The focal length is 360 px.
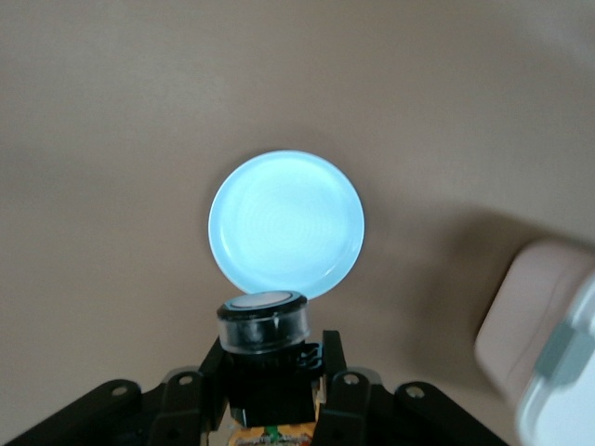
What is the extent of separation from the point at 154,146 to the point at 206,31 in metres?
0.140

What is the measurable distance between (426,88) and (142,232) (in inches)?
15.01

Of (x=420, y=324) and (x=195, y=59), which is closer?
(x=195, y=59)

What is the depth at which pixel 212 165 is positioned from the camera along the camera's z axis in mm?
426

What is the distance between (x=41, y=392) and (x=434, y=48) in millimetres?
659

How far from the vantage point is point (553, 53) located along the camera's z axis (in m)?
0.424

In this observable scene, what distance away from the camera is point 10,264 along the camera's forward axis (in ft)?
1.420

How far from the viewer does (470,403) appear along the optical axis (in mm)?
533

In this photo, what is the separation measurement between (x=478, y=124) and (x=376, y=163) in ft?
0.436

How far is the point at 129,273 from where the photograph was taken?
0.448 m

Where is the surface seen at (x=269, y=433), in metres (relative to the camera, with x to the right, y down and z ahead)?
(-0.011, 0.074, 0.129)

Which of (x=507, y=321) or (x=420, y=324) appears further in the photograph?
(x=420, y=324)

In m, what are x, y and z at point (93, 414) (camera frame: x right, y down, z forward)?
(-0.057, 0.051, 0.098)

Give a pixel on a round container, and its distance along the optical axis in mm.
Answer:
(265, 325), 127 mm

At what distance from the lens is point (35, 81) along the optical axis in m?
0.390

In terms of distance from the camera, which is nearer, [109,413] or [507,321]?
[109,413]

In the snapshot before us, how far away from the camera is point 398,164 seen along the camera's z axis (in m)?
0.442

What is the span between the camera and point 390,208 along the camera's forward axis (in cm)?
45.4
